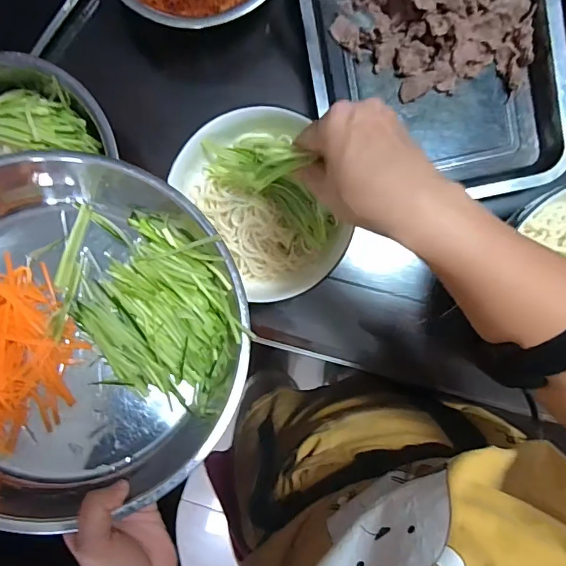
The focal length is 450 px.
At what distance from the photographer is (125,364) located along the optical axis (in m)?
0.351

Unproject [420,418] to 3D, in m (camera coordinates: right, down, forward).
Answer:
(0.137, 0.142, 0.467)

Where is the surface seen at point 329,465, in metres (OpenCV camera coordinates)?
(0.041, 0.175, 0.417)

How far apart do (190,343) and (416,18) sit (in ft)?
1.254

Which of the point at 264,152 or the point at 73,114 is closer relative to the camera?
the point at 264,152

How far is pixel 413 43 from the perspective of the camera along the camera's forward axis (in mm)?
499

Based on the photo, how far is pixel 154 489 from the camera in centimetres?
30.0

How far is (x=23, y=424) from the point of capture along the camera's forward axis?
1.053 ft

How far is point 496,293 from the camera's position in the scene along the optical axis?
0.930 feet

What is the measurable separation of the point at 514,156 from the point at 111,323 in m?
0.439

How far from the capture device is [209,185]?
0.456m

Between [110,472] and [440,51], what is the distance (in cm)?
50.4

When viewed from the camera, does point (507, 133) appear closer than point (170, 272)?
No

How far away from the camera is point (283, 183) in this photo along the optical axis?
0.422 metres

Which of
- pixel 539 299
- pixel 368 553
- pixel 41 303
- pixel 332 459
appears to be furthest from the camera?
pixel 332 459

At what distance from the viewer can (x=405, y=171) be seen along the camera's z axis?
0.290 metres

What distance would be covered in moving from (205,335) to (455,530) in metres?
0.220

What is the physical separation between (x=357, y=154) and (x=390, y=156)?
20 millimetres

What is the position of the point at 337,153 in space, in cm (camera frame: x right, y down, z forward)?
(3.2, -8.1, 30.6)

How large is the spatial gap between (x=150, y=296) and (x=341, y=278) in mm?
236

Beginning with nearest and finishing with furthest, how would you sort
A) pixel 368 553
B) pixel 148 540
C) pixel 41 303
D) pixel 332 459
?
pixel 368 553 → pixel 148 540 → pixel 41 303 → pixel 332 459

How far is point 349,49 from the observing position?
506mm

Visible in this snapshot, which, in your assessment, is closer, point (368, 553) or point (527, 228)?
point (368, 553)
